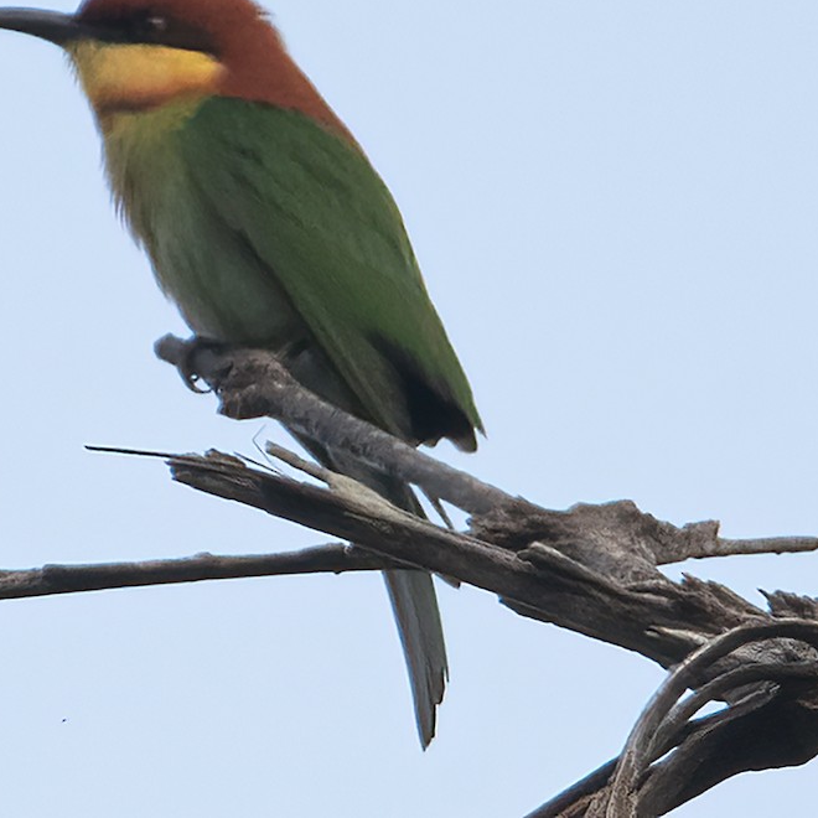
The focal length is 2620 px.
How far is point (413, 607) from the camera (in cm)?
52.3
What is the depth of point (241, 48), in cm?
65.8
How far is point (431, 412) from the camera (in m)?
0.59
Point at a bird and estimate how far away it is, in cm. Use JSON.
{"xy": [268, 227], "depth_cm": 60.9}
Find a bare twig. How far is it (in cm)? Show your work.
Position in the image: (319, 418)
Edges: (159, 341), (503, 507)
Span in pixels = √((503 - 159)² + (507 - 341)²) = 382 px
Actual span ≈ 7.0 cm
Depth = focal length · actual span / span in pixels = 2620 · 7.0 / 382 = 48.0 cm
